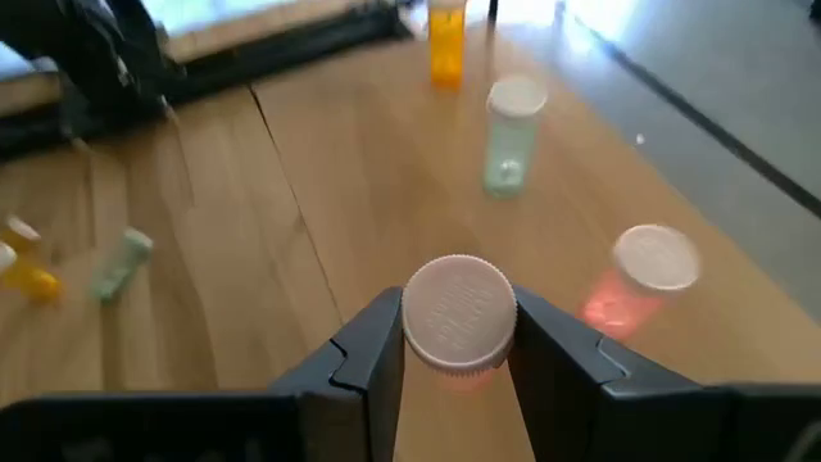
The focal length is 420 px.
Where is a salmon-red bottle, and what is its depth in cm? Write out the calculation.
Pixel: (458, 318)
Edges: (459, 254), (459, 375)
Span in pixels = 375 - 254 = 121 px
Actual span: about 2.7 cm
Depth = focal length * actual span / span in pixels = 420 * 2.7 / 121 = 9.4 cm
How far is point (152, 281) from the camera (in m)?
0.387
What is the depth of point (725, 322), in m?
0.192
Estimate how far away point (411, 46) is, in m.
0.320
